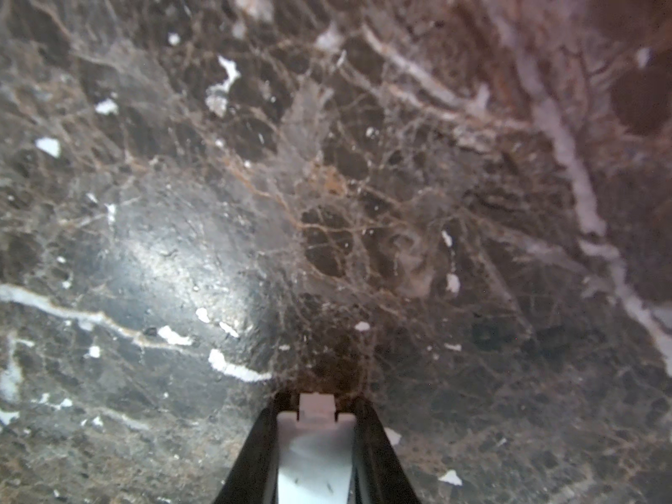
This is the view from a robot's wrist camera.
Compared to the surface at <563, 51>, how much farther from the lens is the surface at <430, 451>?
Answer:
2.7 centimetres
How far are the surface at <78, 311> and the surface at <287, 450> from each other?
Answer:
7.8 centimetres
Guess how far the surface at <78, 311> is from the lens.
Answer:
8.3 centimetres
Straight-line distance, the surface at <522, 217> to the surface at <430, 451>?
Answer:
7.9 centimetres
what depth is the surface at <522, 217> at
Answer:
8.2 centimetres
